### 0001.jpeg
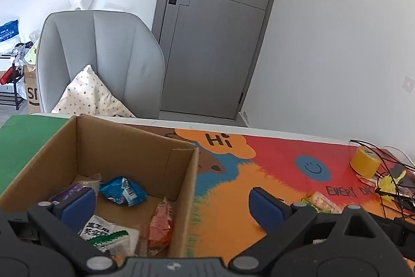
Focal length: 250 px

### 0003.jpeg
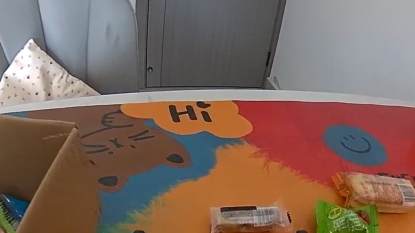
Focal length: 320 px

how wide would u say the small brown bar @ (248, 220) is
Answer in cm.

2.2cm

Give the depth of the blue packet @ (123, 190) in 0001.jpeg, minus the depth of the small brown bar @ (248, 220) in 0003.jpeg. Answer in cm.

4.0cm

